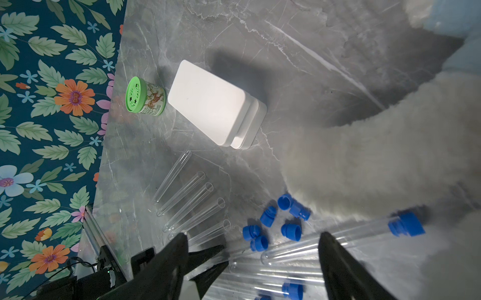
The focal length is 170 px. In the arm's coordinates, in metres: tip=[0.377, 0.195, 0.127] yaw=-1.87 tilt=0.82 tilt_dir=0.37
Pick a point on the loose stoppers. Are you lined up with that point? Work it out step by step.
Loose stoppers: at (291, 231)
Going straight down, the gripper lands at: (303, 210)
Error right in the image ≈ -0.013 m
Error up in the image ≈ -0.023 m
Image right, in the arm's axes = (cos(yaw), sin(yaw)) = (cos(-1.87), sin(-1.87)) = (-0.295, -0.956)
Image up, in the arm's axes = (-sin(yaw), cos(yaw)) = (0.956, -0.295)
Move = error right · image right + error up · image up = -0.013 · (-0.295, -0.956) + (-0.023) · (0.956, -0.295) = (-0.018, 0.019) m
New position = tip + move = (0.377, 0.195) + (-0.018, 0.019) = (0.359, 0.214) m
Length of the move = √((-0.018)² + 0.019²) = 0.026 m
Lined up (within 0.02 m)? 0.026 ≥ 0.02, so no
